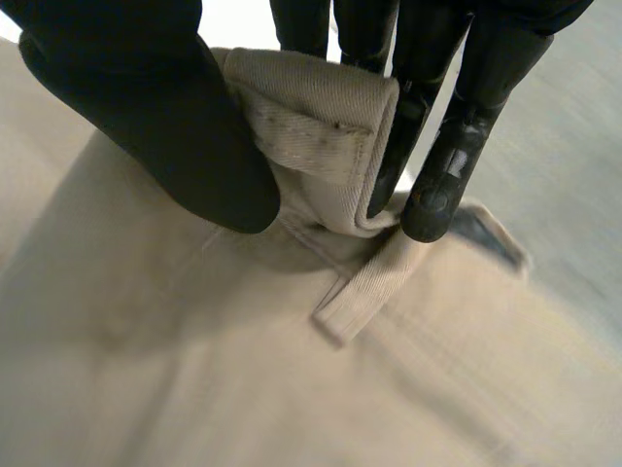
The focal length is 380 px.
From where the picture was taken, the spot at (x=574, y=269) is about 53.9 centimetres away.
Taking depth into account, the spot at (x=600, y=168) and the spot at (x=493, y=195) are 14.5 centimetres apart.
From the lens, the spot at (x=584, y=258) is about 53.4 centimetres away.
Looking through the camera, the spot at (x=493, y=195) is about 63.0 centimetres away.
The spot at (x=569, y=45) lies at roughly 58.6 centimetres from the camera.
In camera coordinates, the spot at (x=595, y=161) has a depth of 54.2 centimetres.
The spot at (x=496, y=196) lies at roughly 62.6 centimetres from the camera.
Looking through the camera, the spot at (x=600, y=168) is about 53.7 centimetres away.
